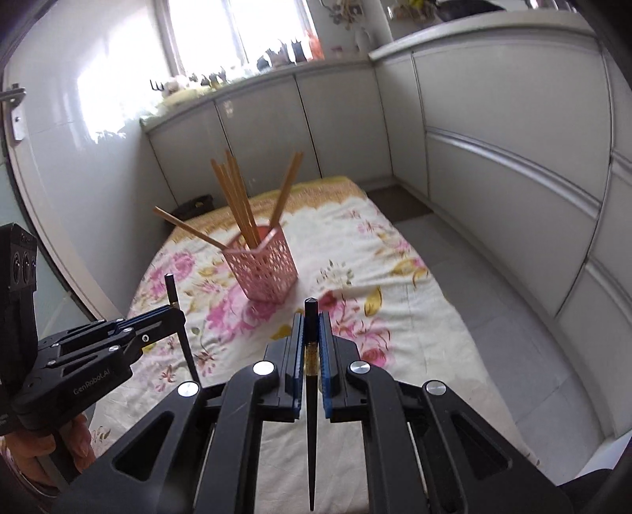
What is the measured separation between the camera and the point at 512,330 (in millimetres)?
483

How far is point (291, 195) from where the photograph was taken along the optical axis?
694mm

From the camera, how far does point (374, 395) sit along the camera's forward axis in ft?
0.213

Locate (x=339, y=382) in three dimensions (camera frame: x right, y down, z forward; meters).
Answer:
(0.010, 0.041, 0.076)

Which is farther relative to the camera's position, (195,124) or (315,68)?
(195,124)

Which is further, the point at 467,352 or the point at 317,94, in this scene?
the point at 317,94

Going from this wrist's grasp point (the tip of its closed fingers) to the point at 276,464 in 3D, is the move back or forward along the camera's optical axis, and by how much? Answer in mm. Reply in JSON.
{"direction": "forward", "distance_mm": 47}

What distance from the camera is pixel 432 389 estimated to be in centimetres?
6.6

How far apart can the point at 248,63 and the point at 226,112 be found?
2.530ft

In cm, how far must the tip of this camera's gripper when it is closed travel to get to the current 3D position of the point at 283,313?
22.6

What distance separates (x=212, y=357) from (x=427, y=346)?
0.282 meters

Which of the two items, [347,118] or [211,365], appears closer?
[211,365]

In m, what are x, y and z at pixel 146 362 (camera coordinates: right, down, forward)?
(-0.275, 0.168, 0.312)

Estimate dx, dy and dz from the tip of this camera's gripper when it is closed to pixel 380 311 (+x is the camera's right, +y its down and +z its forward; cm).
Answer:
(8.8, 2.8, 17.5)

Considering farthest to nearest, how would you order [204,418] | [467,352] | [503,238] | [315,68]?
[315,68], [503,238], [467,352], [204,418]

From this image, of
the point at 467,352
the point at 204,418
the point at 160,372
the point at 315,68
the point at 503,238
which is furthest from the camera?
the point at 315,68

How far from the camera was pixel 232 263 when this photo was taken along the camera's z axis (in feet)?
1.127

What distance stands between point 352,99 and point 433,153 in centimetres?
51.8

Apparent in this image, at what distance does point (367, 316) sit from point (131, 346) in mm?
267

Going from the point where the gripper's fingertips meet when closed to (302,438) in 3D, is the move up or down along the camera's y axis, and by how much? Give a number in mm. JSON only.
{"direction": "down", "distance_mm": 139}

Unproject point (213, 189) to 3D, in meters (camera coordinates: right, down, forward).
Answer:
(-0.518, -0.381, 1.174)

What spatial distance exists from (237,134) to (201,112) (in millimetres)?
230

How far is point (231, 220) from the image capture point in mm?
652

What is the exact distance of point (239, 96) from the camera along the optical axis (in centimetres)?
92.5

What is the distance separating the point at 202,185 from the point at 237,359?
1.113 m

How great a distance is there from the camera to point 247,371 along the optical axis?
0.077 m

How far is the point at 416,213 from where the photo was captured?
105.3cm
